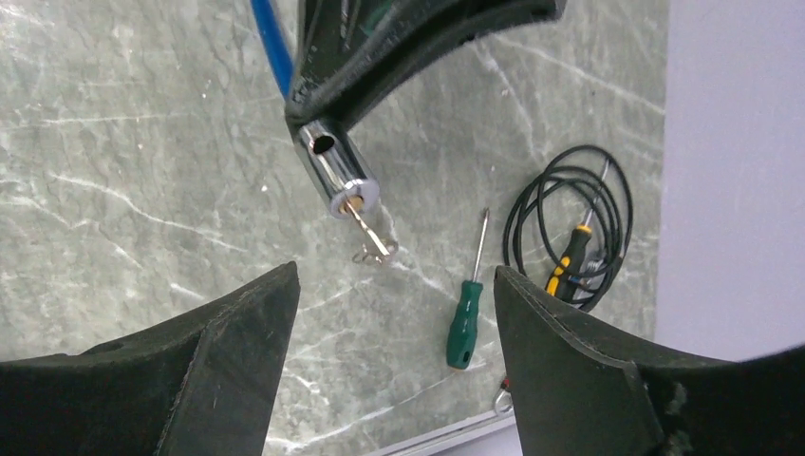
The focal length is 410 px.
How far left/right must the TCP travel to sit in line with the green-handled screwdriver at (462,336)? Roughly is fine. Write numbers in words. fifty-seven millimetres to the right
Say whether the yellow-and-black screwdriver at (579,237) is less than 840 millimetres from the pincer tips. yes
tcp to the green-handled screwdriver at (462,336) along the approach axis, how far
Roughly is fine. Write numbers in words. ninety-four millimetres
